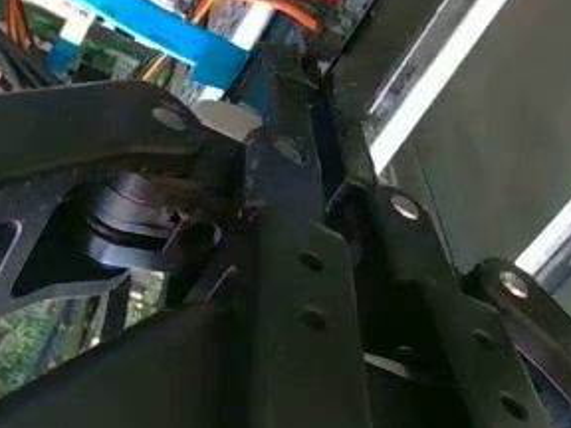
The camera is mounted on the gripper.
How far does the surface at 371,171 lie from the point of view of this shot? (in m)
Roughly 0.134 meters from the viewpoint.
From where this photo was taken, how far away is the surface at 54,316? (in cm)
40.0 centimeters or so.
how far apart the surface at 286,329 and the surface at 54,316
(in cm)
Around 34.4 centimeters, point to point.
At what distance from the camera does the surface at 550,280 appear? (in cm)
It's about 18.0 centimeters away.
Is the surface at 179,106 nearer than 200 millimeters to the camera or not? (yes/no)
yes
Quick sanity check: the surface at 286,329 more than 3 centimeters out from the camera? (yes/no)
yes
